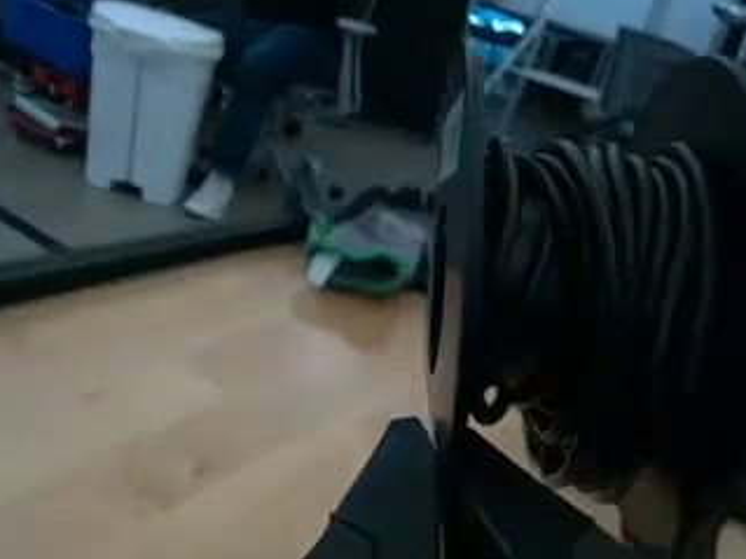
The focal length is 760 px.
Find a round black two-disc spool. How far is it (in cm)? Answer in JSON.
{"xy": [457, 244], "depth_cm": 9.6}
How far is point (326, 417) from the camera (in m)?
0.39
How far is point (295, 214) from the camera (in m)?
0.61
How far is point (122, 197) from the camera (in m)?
2.87
